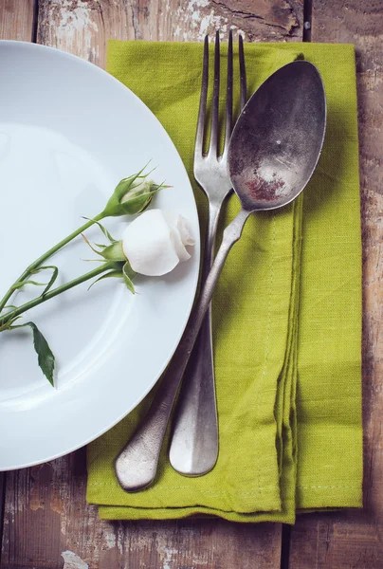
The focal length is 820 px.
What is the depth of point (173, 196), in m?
0.36
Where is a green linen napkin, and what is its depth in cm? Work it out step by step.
Pixel: (265, 314)
Endpoints: (265, 519), (269, 45)
Size in the image = √((269 - 265)² + (519 - 45)²) = 474 px
Actual size ≈ 21.8 cm
Distance = focal length · actual size / size in the image = 820 · 21.8 / 474 = 37.7 cm
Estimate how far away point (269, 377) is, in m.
0.37
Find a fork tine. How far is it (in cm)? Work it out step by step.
Pixel: (215, 101)
Endpoints: (213, 155), (217, 29)
Size in the image = √((217 - 213)² + (155 - 29)²) = 126 px
Actual size ≈ 5.8 cm
Distance = focal length · actual size / size in the image = 820 · 5.8 / 126 = 37.7 cm
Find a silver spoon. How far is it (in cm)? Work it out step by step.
Pixel: (259, 186)
Endpoints: (130, 489), (308, 64)
Size in the image = √((308 - 130)² + (489 - 64)²) = 461 px
Actual size ≈ 20.9 cm
Distance = focal length · actual size / size in the image = 820 · 20.9 / 461 = 37.2 cm
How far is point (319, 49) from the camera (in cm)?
38.6
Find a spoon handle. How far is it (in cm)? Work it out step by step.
Pixel: (160, 409)
Endpoints: (126, 490), (242, 210)
Size in the image = √((242 - 126)² + (490 - 210)²) = 303 px
Actual size ≈ 13.8 cm
Distance = focal length · actual size / size in the image = 820 · 13.8 / 303 = 37.3 cm
